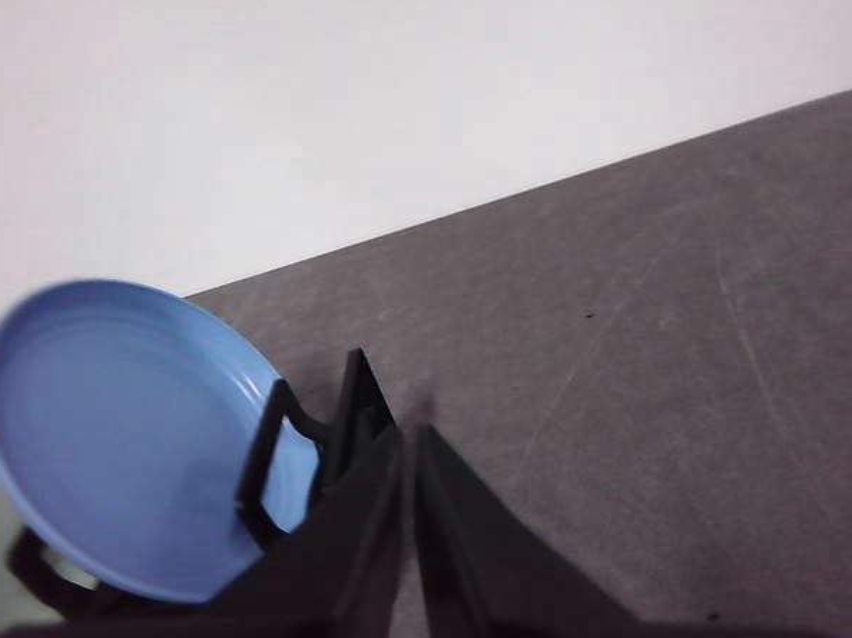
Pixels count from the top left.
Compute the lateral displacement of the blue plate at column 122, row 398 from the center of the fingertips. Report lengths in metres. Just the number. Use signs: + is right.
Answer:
-0.157
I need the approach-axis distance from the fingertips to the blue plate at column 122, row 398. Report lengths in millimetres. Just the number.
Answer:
211
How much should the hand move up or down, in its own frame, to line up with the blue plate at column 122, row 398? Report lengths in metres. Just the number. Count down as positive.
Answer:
0.113
